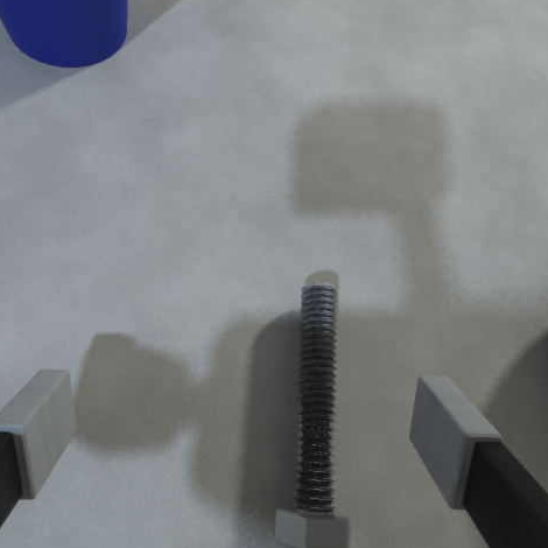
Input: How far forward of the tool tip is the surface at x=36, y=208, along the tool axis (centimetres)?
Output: 4.7
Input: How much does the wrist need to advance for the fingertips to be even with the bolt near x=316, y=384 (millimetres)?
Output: 15
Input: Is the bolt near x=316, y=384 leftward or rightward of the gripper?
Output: right
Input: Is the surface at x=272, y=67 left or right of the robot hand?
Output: right
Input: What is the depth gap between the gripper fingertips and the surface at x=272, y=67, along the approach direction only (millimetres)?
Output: 110
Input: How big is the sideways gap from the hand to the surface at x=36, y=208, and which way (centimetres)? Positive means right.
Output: -7.2
